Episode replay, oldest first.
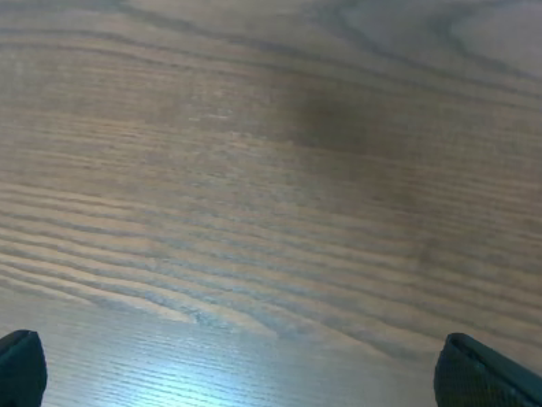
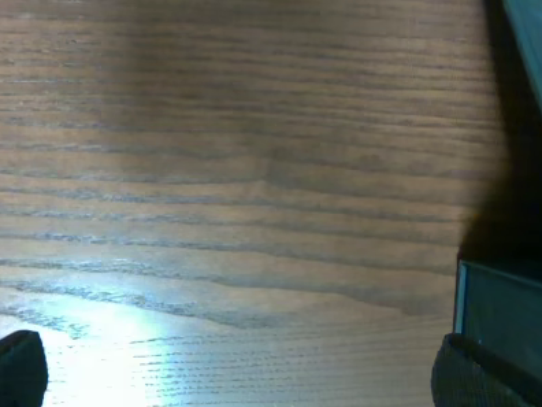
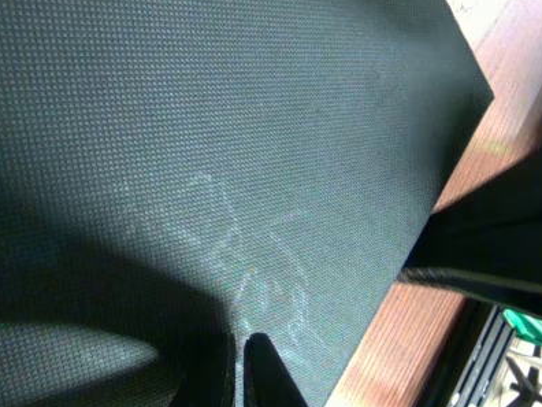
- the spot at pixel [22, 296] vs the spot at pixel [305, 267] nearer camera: spot at pixel [22, 296]
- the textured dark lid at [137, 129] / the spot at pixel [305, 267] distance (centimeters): 5
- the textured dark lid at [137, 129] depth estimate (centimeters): 8
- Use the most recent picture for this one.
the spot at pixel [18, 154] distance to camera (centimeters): 6
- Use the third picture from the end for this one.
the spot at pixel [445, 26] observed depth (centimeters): 36
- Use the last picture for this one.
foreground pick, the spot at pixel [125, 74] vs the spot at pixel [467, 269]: spot at pixel [125, 74]
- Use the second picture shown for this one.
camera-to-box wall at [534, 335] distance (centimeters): 19
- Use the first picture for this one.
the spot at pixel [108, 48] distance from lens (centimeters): 35
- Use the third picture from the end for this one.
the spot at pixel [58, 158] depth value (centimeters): 34
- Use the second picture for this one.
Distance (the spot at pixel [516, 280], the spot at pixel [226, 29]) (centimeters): 17
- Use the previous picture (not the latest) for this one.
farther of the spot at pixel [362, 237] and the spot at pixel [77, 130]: spot at pixel [362, 237]
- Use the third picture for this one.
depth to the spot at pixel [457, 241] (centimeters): 14
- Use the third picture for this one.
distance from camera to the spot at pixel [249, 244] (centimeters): 9
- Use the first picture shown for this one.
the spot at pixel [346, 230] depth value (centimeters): 33
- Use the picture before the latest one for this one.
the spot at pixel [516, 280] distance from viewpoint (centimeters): 20
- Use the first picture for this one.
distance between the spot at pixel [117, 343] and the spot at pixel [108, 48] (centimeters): 23
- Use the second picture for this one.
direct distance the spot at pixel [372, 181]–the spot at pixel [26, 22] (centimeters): 17
